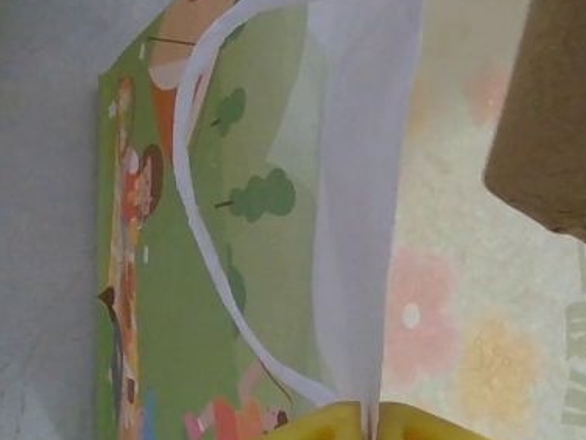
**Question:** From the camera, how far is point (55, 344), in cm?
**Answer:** 30.6

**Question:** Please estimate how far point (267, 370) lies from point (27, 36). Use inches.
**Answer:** 10.2

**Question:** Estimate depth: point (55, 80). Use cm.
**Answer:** 32.4

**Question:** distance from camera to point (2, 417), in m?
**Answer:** 0.293

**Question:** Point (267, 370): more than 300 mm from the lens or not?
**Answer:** Nope

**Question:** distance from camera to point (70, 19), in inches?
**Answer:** 13.0

